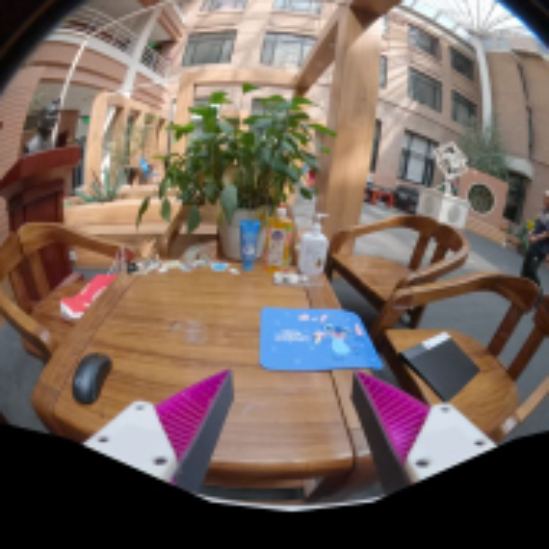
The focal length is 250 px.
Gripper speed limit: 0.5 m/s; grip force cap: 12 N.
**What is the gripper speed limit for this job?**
The gripper speed limit is 0.5 m/s.

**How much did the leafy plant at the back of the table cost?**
The photo doesn't show what the plant cost, so I can't tell.

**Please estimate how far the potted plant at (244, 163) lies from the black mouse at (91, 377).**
about 1086 mm

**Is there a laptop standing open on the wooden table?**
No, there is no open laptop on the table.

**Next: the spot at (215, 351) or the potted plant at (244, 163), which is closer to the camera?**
the spot at (215, 351)

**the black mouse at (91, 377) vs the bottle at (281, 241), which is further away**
the bottle

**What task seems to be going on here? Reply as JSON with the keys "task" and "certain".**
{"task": "possibly moving the computer mouse onto the mouse pad", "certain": false}

